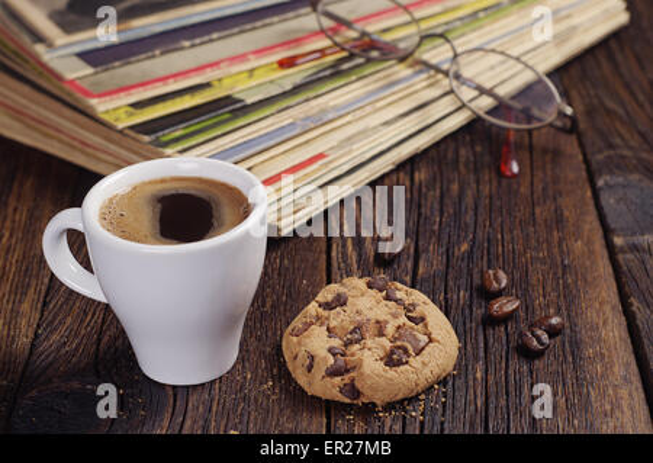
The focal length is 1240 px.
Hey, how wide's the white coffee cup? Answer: around 6.6 cm
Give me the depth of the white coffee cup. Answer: around 40.3 cm
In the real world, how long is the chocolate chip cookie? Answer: around 6.3 cm
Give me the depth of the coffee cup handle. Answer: around 44.3 cm
